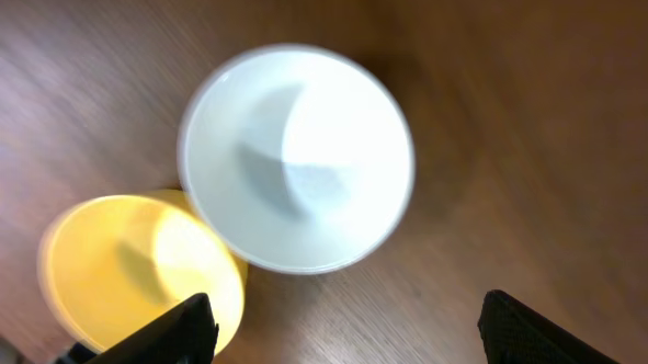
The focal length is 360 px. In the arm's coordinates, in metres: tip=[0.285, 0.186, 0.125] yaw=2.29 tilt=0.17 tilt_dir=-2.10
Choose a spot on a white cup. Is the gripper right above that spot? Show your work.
White cup: at (296, 151)
Spot straight below the gripper: (362, 180)
Error right in the picture ≈ -0.042 m
Error up in the picture ≈ 0.016 m
Picture right, in the arm's axes = (cos(yaw), sin(yaw)) = (cos(2.29), sin(2.29)) = (-0.659, 0.752)
Picture up, in the arm's axes = (-sin(yaw), cos(yaw)) = (-0.752, -0.659)
Move = error right × picture right + error up × picture up = -0.042 × (-0.659, 0.752) + 0.016 × (-0.752, -0.659) = (0.016, -0.042) m
New position = tip + move = (0.285, 0.186) + (0.016, -0.042) = (0.301, 0.144) m
Length of the move = √(0.016² + (-0.042)²) = 0.045 m
Lined up (within 0.02 m)? 0.045 ≥ 0.02, so no
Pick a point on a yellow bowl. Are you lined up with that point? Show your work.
Yellow bowl: at (133, 254)
Spot straight below the gripper: (362, 180)
Error right in the picture ≈ -0.158 m
Error up in the picture ≈ -0.059 m
Picture right, in the arm's axes = (cos(yaw), sin(yaw)) = (cos(2.29), sin(2.29)) = (-0.659, 0.752)
Picture up, in the arm's axes = (-sin(yaw), cos(yaw)) = (-0.752, -0.659)
Move = error right × picture right + error up × picture up = -0.158 × (-0.659, 0.752) + (-0.059) × (-0.752, -0.659) = (0.148, -0.080) m
New position = tip + move = (0.285, 0.186) + (0.148, -0.080) = (0.433, 0.106) m
Length of the move = √(0.148² + (-0.080)²) = 0.168 m
Lined up (within 0.02 m)? 0.168 ≥ 0.02, so no
